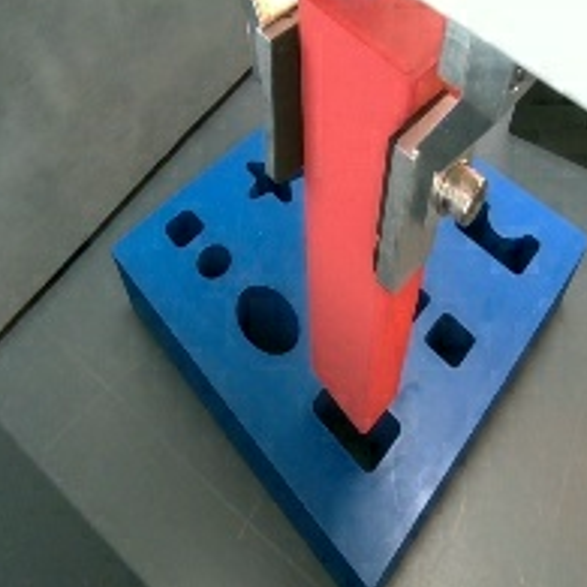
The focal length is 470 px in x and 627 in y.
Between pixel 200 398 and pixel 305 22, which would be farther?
pixel 200 398

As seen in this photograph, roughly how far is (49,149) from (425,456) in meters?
0.327

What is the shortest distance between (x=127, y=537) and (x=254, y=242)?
156mm

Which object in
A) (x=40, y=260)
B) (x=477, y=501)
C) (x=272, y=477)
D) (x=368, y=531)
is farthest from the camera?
(x=40, y=260)

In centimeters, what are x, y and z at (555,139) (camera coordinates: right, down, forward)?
(23.8, -10.5, 41.7)

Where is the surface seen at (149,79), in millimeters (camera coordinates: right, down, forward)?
(-129, -144, 428)

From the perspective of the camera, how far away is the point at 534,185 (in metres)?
0.404

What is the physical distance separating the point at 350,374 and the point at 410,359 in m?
0.071

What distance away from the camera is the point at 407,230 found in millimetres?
128

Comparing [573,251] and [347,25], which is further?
[573,251]

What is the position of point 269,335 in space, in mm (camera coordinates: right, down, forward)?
(-17, 22, 331)

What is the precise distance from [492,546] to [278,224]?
0.658 ft

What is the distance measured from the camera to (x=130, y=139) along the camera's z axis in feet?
1.361

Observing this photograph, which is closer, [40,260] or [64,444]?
[64,444]

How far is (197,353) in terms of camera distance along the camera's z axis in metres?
0.278

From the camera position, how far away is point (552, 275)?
0.293 metres

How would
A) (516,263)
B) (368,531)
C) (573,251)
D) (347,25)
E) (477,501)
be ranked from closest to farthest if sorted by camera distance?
(347,25) → (368,531) → (477,501) → (573,251) → (516,263)

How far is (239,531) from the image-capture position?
0.908 ft

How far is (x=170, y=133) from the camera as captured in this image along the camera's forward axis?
0.438m

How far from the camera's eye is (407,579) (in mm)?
259

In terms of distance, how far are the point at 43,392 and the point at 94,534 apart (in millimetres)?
94

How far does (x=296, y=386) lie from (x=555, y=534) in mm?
165

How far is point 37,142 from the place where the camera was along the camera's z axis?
1.214ft
